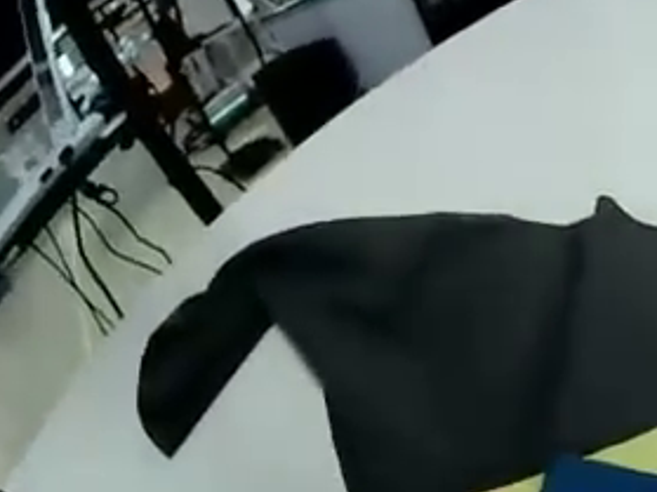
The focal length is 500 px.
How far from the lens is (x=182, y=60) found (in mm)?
2644

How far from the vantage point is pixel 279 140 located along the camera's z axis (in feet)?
10.007

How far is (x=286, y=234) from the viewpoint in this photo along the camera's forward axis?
0.231 metres

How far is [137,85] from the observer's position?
0.546 m

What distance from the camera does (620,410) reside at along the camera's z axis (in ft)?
0.368

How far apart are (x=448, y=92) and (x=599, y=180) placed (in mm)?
186

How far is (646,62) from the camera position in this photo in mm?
258

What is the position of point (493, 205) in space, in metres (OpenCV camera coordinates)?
(0.075, -0.019, 0.220)

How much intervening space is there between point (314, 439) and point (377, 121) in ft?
0.881

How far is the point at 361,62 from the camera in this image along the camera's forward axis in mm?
2165

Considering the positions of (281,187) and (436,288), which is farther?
(281,187)

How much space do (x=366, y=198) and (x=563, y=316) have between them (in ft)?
0.534

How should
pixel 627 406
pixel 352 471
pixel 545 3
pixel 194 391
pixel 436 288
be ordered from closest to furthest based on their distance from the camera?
pixel 627 406 < pixel 352 471 < pixel 436 288 < pixel 194 391 < pixel 545 3

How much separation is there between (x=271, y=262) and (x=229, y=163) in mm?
3123

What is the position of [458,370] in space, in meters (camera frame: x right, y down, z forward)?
(0.041, 0.040, 0.153)

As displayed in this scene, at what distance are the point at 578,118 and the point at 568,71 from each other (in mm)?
75

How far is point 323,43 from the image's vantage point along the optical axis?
2.246 meters

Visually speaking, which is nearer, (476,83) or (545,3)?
(476,83)

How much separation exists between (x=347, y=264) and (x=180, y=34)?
2813mm

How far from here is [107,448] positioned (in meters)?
0.261

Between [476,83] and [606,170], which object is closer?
[606,170]

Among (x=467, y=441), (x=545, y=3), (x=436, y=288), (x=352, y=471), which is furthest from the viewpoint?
(x=545, y=3)

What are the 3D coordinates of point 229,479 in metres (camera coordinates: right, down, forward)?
(-0.046, 0.091, 0.187)
